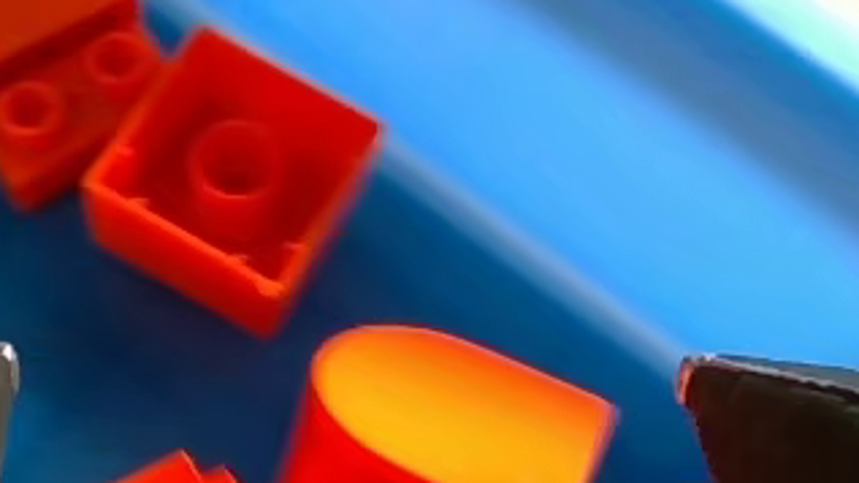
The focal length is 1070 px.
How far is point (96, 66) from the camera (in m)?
0.164
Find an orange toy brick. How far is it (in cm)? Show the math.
Location: (231, 172)
Opposite edges: (165, 284), (286, 72)
Apparent size = √((286 − 165)² + (284 − 72)²) = 244 px
Physical size ≈ 3.6 cm
Depth = focal length × physical size / apparent size = 1070 × 3.6 / 244 = 15.8 cm
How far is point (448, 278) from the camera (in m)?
0.170
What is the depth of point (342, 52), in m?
0.171
